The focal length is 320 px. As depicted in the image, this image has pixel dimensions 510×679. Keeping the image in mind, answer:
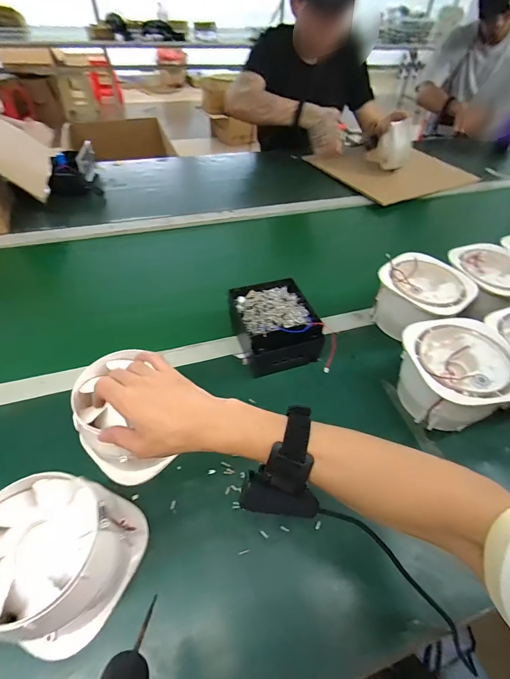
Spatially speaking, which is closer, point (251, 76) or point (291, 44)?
point (251, 76)

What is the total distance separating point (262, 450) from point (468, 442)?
1.202 feet

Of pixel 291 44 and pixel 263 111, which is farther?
pixel 291 44

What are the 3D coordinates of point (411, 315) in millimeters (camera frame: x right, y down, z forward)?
(244, -37, 502)

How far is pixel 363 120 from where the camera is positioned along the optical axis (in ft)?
4.748

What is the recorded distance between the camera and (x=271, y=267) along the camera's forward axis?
1981mm

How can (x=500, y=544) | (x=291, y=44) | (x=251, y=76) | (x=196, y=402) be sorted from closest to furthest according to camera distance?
1. (x=500, y=544)
2. (x=196, y=402)
3. (x=251, y=76)
4. (x=291, y=44)

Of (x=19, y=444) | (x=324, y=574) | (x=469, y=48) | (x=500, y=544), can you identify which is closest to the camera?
(x=500, y=544)

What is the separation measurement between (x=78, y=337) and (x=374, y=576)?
103.0cm

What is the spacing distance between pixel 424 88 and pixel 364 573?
2070 millimetres

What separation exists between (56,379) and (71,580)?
34.2 cm

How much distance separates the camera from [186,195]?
138.6 centimetres

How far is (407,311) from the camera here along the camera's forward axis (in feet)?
1.669

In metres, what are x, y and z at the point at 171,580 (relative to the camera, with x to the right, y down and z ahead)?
(-0.091, 0.262, 0.351)

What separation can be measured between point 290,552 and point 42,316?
0.970 m

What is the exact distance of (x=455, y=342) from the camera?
0.459 m

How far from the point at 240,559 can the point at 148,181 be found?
1.024 metres

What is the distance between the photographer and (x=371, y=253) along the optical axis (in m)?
1.611

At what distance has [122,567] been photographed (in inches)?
13.22

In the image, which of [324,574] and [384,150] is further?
[384,150]

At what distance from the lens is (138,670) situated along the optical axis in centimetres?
18.4

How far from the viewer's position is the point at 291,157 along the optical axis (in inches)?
49.01

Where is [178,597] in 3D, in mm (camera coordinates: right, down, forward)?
(-81, 275, 343)
